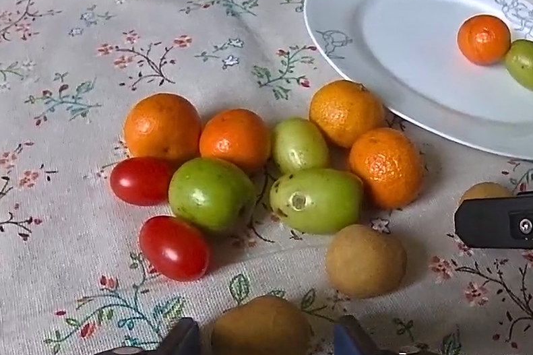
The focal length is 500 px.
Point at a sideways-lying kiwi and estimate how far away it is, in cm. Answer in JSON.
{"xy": [261, 346], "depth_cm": 14.2}
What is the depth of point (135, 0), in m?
0.302
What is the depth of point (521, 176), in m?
0.229
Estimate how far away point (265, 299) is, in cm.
15.2
